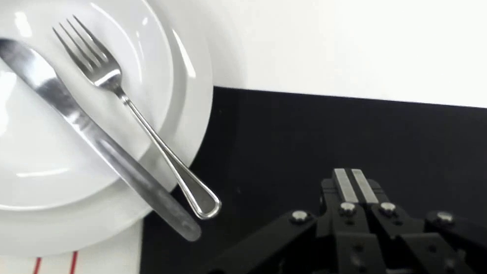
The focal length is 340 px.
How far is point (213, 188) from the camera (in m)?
0.265
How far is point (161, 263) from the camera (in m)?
0.252
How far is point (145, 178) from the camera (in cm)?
23.0
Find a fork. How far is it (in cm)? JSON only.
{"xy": [92, 57], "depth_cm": 25.3}
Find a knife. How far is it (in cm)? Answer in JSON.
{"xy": [26, 62], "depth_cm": 24.7}
